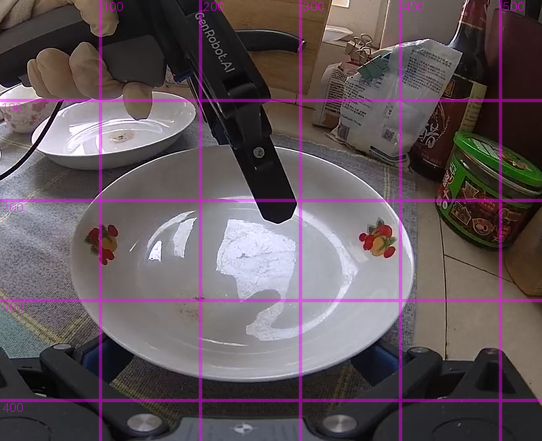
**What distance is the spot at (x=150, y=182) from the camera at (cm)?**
From the viewpoint of this photo, the spot at (x=150, y=182) is 18.7 cm away.

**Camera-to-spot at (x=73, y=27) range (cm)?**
The spot at (x=73, y=27) appears at a camera distance of 13.9 cm.

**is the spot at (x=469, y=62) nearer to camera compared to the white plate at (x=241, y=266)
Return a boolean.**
false

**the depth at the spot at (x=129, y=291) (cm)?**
The depth of the spot at (x=129, y=291) is 14.2 cm.

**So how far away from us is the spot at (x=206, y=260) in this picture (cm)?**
The spot at (x=206, y=260) has a depth from the camera of 17.1 cm.

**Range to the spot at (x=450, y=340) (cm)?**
The spot at (x=450, y=340) has a depth from the camera of 18.9 cm.

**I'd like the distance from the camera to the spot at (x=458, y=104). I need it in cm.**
The estimated depth of the spot at (x=458, y=104) from the camera is 29.8 cm.

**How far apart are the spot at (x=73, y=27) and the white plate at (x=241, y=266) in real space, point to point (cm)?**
The estimated distance from the white plate at (x=241, y=266) to the spot at (x=73, y=27) is 16.7 cm.

